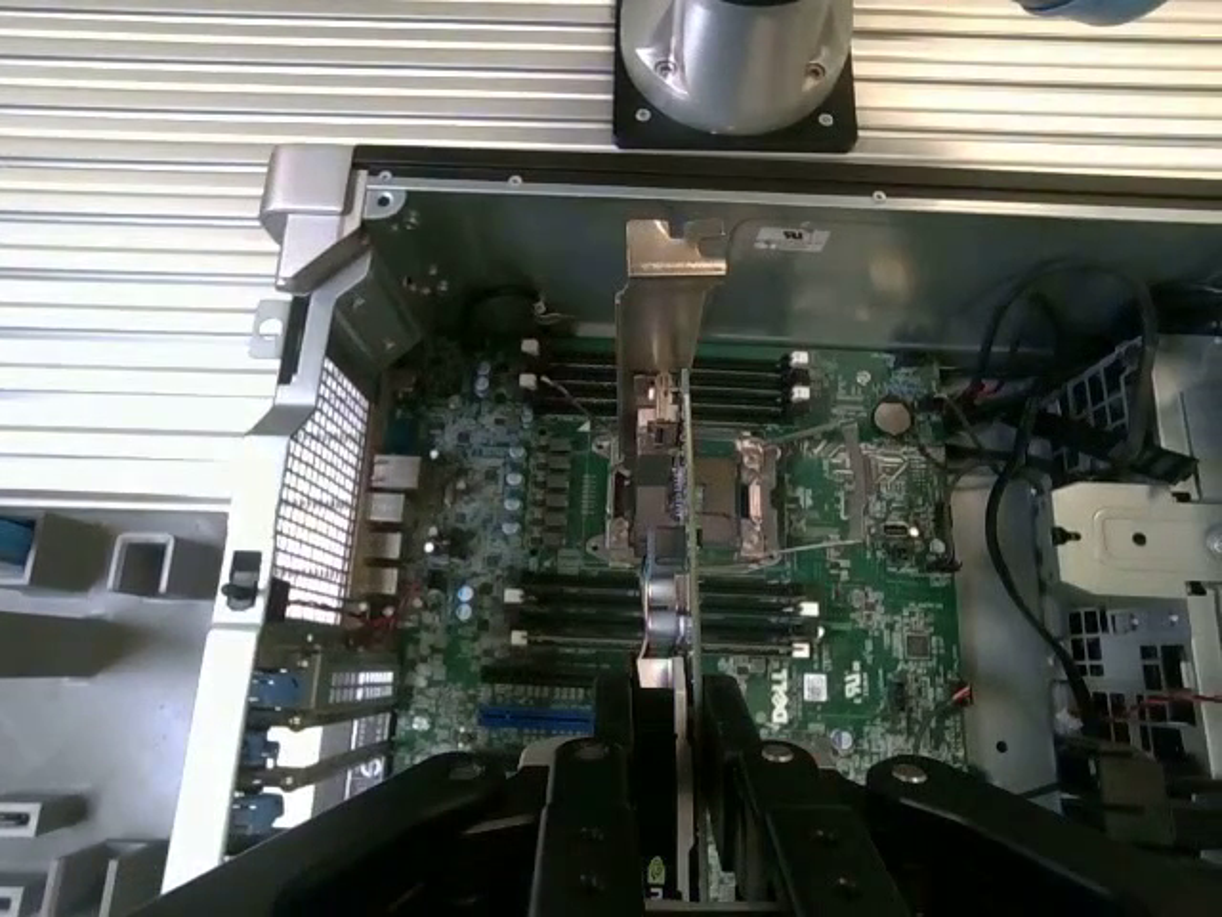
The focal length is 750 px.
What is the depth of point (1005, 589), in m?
0.395
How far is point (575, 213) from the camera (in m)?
0.297
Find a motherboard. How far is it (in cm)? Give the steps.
Location: (506, 564)
Edges: (385, 548), (955, 565)
Size in the image = √((955 - 385)² + (565 - 548)²) = 570 px
Actual size ≈ 29.1 cm
Distance = focal length · actual size / size in the image = 750 · 29.1 / 570 = 38.3 cm
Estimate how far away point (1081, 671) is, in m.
0.376
